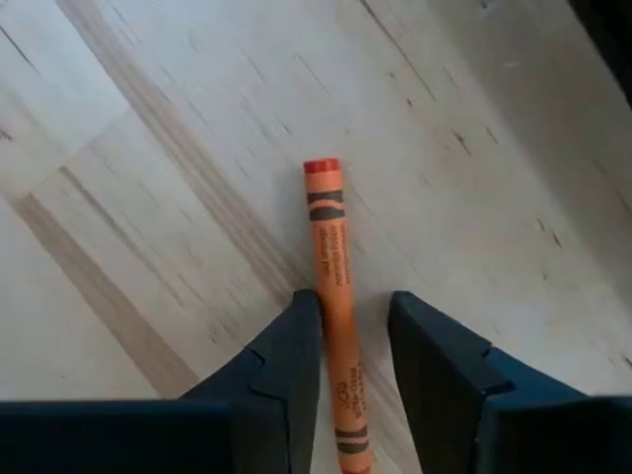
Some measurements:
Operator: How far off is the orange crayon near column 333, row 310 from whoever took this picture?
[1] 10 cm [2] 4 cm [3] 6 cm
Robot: 1
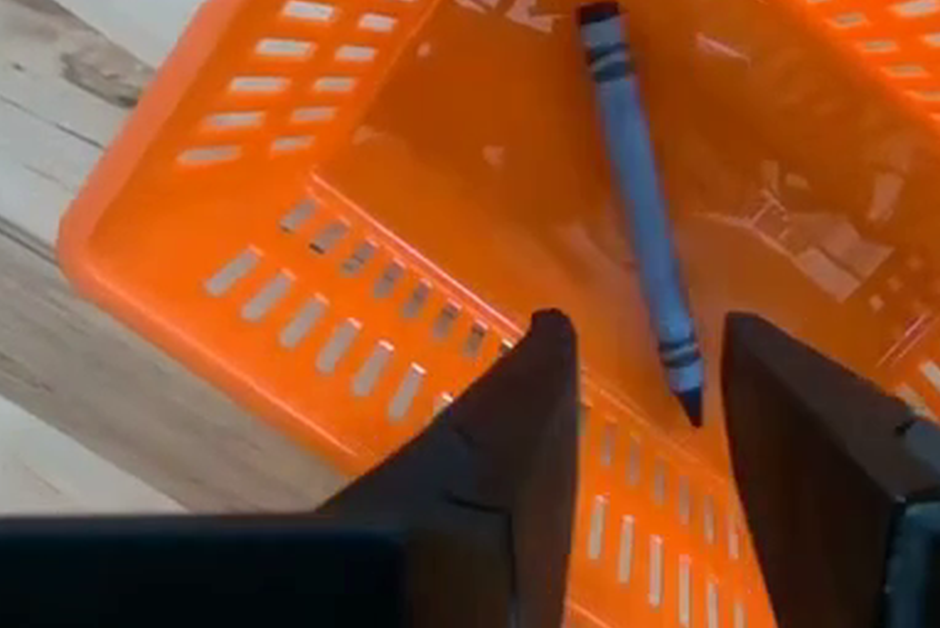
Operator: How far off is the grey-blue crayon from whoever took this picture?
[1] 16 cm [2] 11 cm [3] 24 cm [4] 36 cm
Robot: 1
